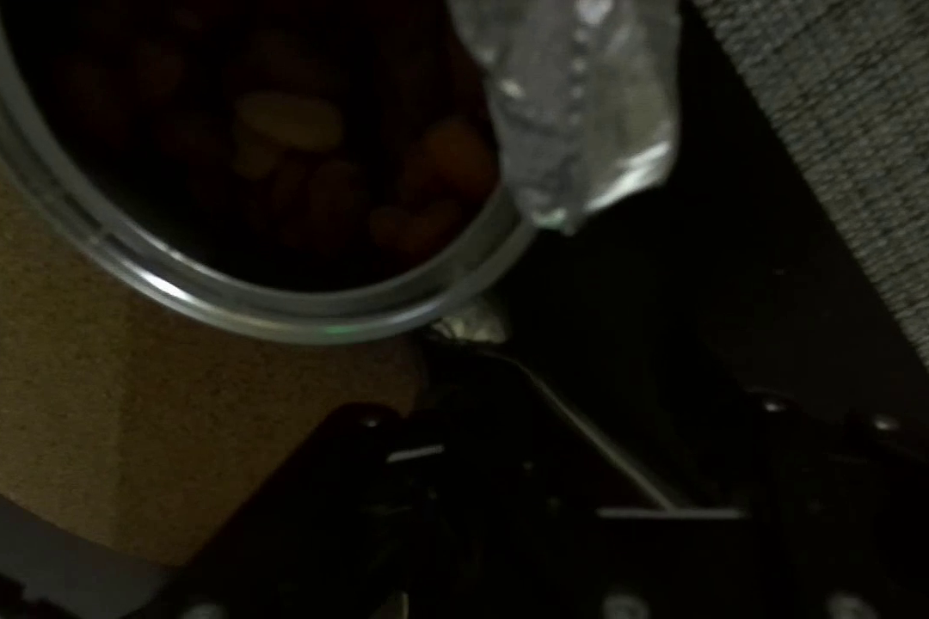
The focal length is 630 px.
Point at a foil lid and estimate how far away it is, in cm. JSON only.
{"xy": [576, 57], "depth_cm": 7.4}
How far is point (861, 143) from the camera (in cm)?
13.6
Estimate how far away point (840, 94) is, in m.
0.131
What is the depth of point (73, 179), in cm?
9.8
